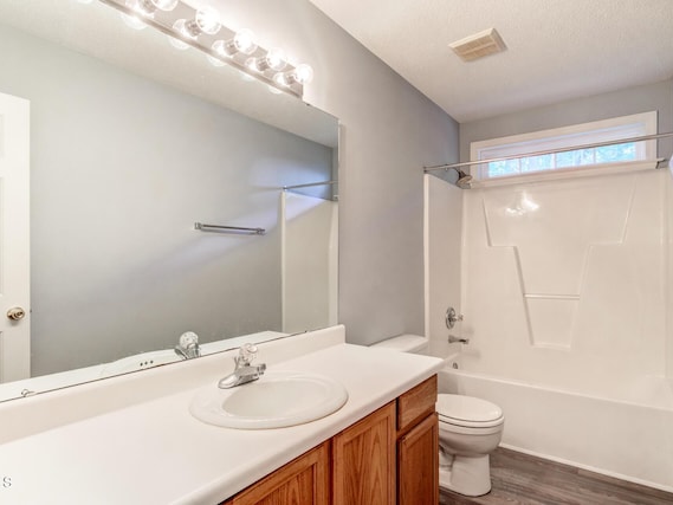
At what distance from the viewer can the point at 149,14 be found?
1.23m

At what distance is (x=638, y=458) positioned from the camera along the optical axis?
2015 millimetres

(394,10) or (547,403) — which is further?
(547,403)

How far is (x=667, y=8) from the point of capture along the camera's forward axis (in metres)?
1.76

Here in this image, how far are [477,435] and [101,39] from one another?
2.20 metres

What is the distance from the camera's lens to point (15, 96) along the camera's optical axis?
948 millimetres

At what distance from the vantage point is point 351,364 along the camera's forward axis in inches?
58.2

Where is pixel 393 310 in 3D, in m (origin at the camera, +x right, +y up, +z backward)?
(0.35, -0.36, -2.32)

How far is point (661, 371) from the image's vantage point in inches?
95.6

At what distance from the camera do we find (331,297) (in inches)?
74.0

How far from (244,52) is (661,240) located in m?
2.83

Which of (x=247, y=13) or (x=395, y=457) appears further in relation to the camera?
(x=247, y=13)

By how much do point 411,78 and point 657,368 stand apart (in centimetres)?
252

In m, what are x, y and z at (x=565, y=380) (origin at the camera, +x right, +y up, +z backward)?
(1.69, -0.94, -2.73)

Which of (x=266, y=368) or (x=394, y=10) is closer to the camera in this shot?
(x=266, y=368)

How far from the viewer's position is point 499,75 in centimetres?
244

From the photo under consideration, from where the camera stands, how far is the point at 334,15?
1881 millimetres

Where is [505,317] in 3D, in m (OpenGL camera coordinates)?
(1.35, -0.52, -2.99)

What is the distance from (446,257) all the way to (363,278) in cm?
113

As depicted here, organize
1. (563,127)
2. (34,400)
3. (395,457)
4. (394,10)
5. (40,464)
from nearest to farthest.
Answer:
(40,464) → (34,400) → (395,457) → (394,10) → (563,127)

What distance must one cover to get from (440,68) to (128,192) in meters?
2.01

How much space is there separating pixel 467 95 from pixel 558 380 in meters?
2.20

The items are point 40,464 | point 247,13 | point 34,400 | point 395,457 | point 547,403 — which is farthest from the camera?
point 547,403
